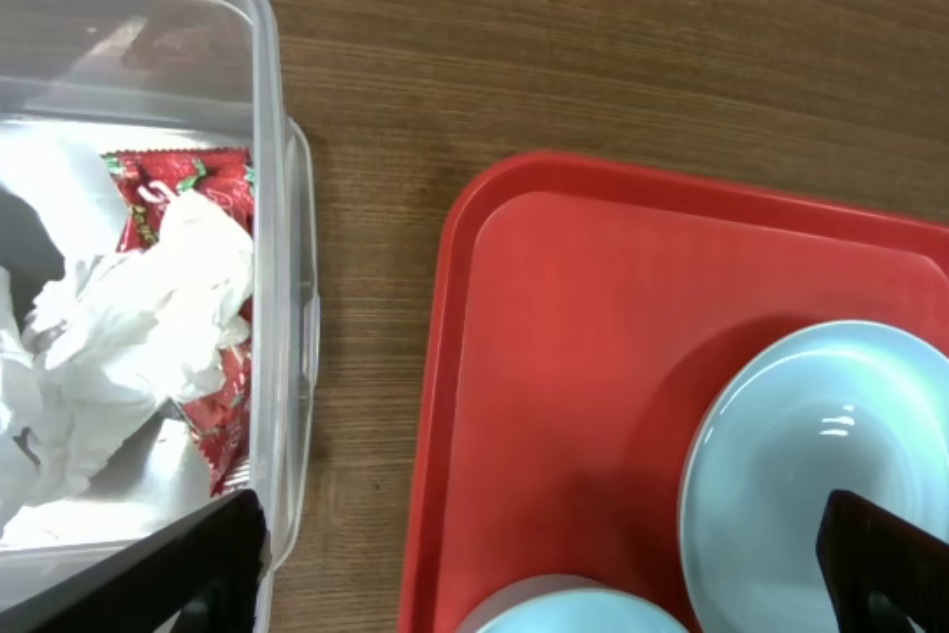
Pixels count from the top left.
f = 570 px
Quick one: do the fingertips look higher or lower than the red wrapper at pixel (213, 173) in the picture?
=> The fingertips are lower in the picture.
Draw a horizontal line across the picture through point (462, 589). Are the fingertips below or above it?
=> In the picture, the fingertips are above point (462, 589).
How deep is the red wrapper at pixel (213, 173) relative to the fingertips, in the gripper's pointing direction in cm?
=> 13.8 centimetres forward.
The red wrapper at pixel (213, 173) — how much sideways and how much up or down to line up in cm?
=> Needs 12.2 centimetres left and 2.9 centimetres up to point at the red wrapper at pixel (213, 173).
